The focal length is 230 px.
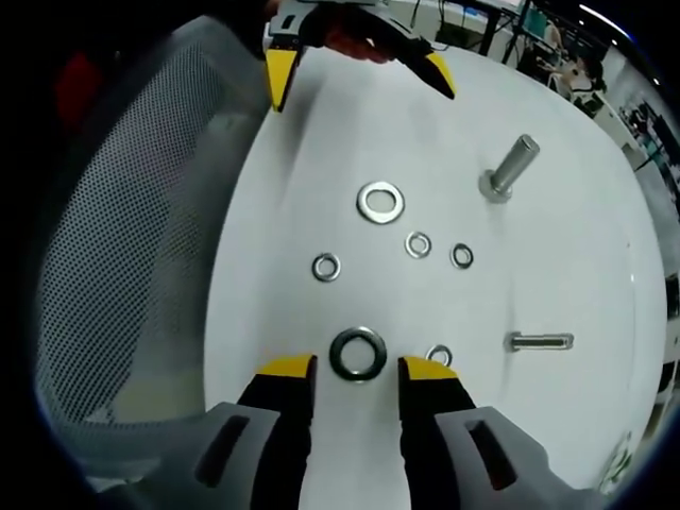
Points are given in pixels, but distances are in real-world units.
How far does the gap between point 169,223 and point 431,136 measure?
24.9cm

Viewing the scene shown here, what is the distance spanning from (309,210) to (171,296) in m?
0.136

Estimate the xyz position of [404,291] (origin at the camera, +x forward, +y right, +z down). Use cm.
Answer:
(14.2, 3.6, 2.0)

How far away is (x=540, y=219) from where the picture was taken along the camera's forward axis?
0.514 ft

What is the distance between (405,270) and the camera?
0.480 ft

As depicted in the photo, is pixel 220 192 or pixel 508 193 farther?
pixel 220 192

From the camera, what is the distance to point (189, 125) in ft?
0.473

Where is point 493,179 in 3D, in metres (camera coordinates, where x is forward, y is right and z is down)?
(0.150, 0.120, -0.067)

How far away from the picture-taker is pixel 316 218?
0.159m

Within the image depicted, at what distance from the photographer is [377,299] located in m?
0.141

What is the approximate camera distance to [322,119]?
0.194 m

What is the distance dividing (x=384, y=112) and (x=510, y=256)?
0.184 metres

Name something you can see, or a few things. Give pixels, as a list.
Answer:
- mesh chair (118, 267)

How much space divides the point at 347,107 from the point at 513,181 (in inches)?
6.93

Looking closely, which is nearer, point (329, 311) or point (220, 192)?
point (329, 311)

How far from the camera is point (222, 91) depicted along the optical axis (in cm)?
16.6

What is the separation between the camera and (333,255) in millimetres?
150

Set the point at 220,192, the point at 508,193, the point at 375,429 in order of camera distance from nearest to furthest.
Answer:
the point at 375,429, the point at 508,193, the point at 220,192
